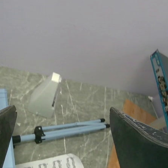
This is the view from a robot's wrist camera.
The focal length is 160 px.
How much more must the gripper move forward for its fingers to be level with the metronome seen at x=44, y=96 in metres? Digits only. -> 0.272
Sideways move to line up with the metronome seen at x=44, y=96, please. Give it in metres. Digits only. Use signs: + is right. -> -0.082
